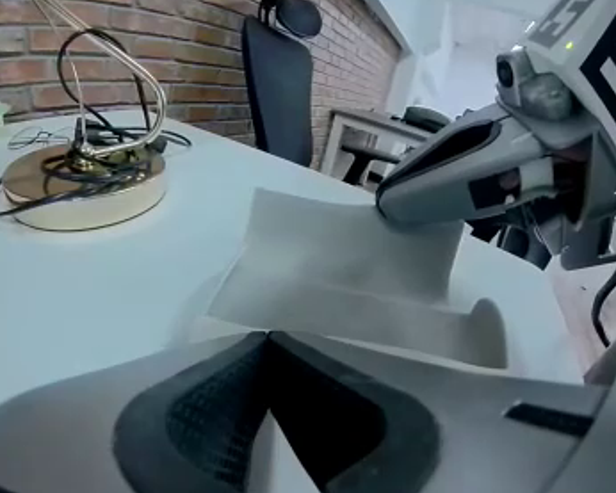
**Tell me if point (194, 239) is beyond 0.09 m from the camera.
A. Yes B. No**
A

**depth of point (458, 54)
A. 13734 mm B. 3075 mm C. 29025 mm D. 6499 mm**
B

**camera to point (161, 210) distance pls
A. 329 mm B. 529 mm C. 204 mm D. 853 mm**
C

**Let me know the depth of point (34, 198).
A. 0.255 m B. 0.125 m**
B

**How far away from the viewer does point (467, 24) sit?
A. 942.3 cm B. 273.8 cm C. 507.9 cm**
B

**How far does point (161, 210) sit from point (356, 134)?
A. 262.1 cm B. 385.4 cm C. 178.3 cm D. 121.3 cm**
C

